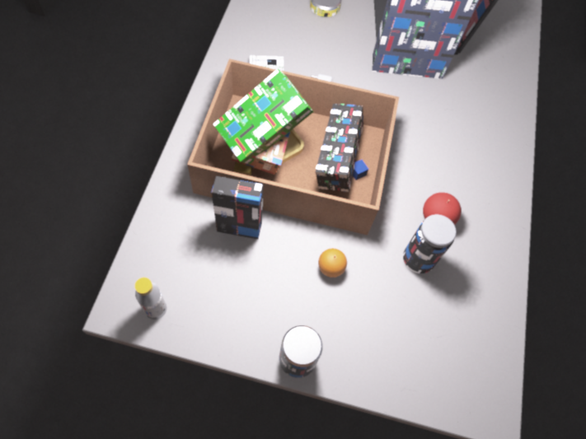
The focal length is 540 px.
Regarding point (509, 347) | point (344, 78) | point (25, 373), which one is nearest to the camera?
point (509, 347)

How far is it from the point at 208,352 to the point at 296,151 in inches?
19.40

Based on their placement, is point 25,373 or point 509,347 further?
point 25,373

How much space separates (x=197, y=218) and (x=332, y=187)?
11.97 inches

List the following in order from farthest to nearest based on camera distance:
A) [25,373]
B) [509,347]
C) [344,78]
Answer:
[25,373], [344,78], [509,347]

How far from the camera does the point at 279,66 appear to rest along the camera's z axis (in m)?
1.358

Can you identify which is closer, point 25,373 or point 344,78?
point 344,78

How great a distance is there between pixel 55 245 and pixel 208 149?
3.282 ft

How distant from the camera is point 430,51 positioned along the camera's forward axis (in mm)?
1324

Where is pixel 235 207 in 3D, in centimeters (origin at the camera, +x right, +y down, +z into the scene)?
(-11.3, -2.4, 104.9)

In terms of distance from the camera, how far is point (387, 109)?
125.1 cm

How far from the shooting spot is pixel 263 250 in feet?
3.792

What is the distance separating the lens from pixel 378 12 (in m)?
1.487

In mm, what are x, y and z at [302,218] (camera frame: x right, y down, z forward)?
(22, -2, 1192)

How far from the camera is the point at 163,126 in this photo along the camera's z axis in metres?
2.192

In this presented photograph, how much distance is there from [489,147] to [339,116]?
396 millimetres

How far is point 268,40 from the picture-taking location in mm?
1429

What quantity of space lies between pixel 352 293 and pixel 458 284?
0.756ft

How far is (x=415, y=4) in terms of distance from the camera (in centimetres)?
120.2

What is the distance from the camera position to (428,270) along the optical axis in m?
1.140

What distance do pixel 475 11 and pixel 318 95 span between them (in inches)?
18.99

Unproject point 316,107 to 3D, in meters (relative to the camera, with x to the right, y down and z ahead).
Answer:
(0.058, -0.273, 1.305)
